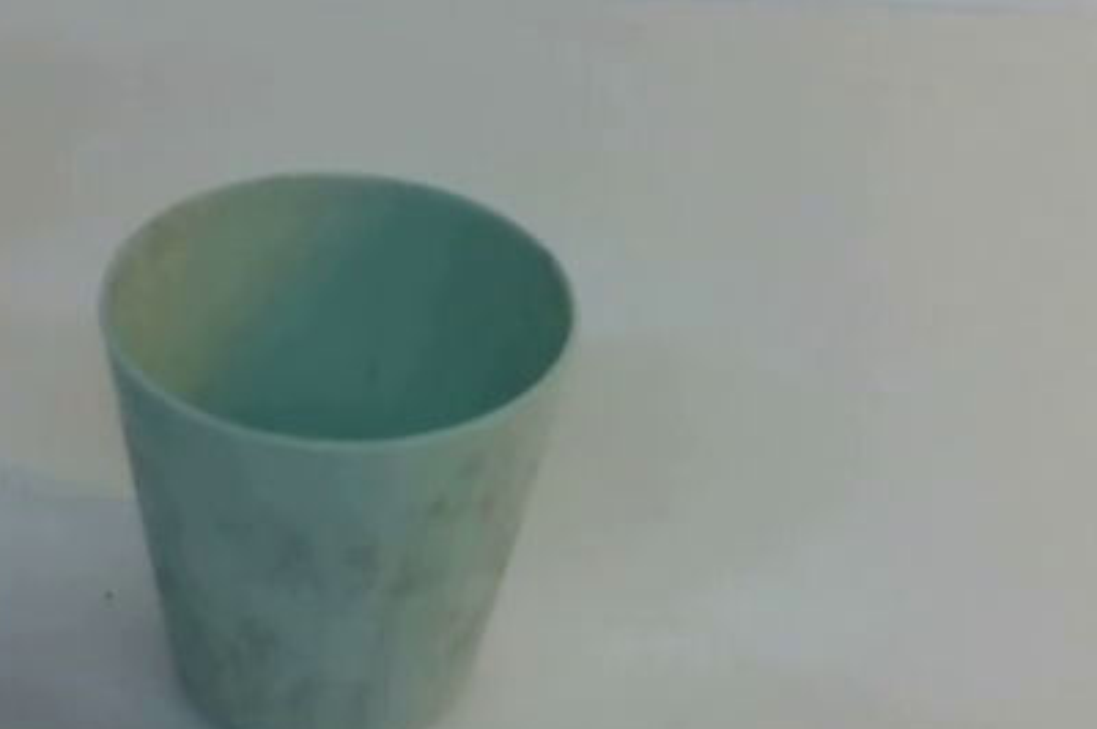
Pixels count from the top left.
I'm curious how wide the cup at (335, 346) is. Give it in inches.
I'd say 2.8 in.
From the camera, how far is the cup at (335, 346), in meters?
The depth is 0.323 m.
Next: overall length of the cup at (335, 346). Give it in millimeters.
106 mm or so.
